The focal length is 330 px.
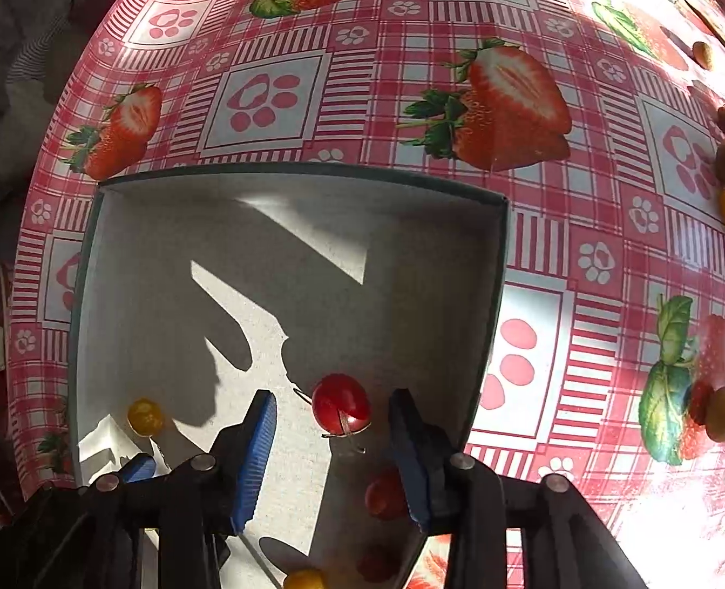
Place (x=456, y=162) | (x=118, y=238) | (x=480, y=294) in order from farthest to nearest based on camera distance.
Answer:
(x=118, y=238) > (x=456, y=162) > (x=480, y=294)

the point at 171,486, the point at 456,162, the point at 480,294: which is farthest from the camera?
the point at 456,162

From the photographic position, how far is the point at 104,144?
0.180 metres

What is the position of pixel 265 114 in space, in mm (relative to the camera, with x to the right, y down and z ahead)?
(-52, -103, 163)

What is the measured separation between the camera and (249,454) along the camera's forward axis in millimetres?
81

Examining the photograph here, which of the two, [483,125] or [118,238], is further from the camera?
[118,238]

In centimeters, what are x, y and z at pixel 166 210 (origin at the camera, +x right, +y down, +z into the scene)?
(-11.4, -5.2, 16.8)

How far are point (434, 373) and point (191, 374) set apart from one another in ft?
0.398

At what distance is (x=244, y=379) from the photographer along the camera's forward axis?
147 mm

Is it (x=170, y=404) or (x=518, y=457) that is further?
(x=170, y=404)

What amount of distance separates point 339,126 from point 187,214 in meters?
0.095

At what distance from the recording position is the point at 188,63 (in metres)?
0.186

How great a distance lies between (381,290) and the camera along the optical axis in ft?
0.449

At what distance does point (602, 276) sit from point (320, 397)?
13.1 centimetres

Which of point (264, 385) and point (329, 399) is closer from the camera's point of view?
point (329, 399)

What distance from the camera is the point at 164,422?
157 mm

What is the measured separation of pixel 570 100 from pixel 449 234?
0.351ft

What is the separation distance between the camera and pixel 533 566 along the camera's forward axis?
0.051 m

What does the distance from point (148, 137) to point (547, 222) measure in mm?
253

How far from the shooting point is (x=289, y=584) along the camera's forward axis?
117mm

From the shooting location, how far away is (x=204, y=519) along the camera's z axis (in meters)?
0.055

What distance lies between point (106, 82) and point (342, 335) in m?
0.279

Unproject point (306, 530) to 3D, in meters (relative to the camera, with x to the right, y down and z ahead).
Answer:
(-0.025, 0.117, 0.133)
